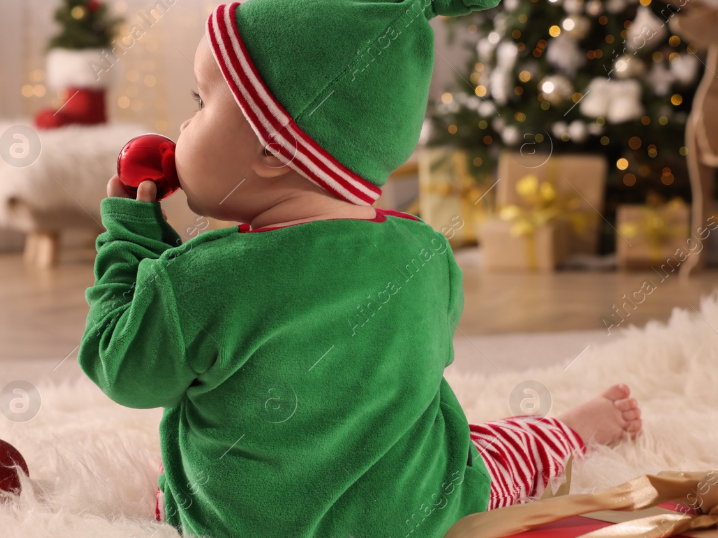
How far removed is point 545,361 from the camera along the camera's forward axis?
166 cm

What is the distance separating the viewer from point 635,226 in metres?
2.99

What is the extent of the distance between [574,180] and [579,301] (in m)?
0.87

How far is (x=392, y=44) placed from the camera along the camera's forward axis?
0.70 metres

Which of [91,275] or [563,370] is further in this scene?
[91,275]

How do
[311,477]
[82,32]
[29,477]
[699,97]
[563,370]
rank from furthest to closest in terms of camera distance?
[82,32], [699,97], [563,370], [29,477], [311,477]

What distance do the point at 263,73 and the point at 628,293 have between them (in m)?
2.01

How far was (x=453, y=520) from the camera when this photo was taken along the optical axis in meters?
0.78

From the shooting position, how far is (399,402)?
73cm

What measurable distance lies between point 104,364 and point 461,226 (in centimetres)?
293

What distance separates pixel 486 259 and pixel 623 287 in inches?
23.9

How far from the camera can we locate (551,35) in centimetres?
322

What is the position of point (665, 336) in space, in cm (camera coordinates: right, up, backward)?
(46, -10, -140)

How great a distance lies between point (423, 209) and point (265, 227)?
109 inches

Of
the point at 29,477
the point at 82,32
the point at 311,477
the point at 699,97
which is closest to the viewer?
the point at 311,477

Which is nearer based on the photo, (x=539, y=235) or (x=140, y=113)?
(x=539, y=235)

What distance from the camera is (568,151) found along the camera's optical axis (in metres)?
3.29

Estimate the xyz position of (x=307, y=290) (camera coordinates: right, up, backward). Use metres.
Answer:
(-0.04, -0.02, -0.69)

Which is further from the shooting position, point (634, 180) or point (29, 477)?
point (634, 180)

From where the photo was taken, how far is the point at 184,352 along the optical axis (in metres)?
0.67

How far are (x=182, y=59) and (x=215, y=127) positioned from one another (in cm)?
332

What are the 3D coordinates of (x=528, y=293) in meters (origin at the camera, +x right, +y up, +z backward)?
(0.47, -0.07, -2.58)

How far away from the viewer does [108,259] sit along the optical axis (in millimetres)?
725
